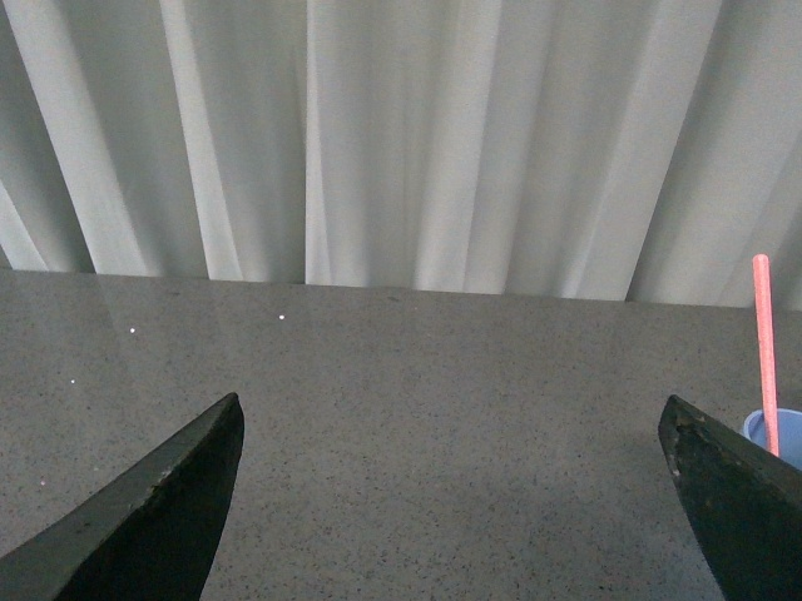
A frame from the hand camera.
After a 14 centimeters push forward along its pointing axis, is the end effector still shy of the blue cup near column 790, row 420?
yes
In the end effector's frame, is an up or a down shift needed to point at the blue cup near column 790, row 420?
Move down.
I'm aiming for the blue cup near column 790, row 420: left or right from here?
For the blue cup near column 790, row 420, it's right.
